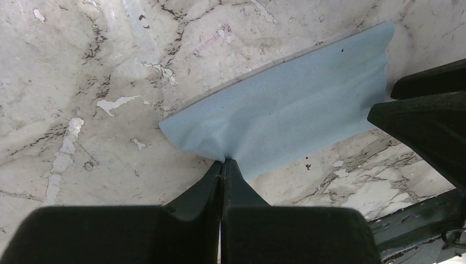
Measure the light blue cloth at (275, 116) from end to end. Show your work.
Actual size ≈ 12.9 cm
Opposite edges: (191, 152), (384, 71)
Size in the image = √((384 - 191)² + (152 - 71)²) = 209 px
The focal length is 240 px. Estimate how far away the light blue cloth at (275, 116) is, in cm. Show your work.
Distance from the camera = focal length × actual size / size in the image = 240 × 12.9 / 209 = 14.8 cm
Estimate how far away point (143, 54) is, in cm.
11.3
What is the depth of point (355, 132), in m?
0.165
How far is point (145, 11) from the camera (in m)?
0.105
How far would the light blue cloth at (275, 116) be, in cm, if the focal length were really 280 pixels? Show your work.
Distance from the camera = focal length × actual size / size in the image = 280 × 12.9 / 209 = 17.3 cm
